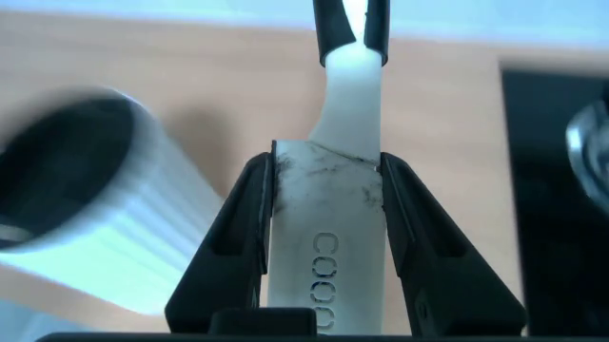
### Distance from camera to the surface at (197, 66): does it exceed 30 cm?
Yes

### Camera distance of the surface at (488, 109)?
Roughly 46.5 cm.

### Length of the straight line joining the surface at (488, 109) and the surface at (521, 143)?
Best guess: 7.2 cm.

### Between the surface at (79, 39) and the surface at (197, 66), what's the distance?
35.2 cm or so.

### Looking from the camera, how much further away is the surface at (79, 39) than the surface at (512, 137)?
That's about 28.5 cm.

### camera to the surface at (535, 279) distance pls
Approximately 32.9 cm.

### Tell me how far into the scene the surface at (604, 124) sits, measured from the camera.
The surface at (604, 124) sits about 42.0 cm away.

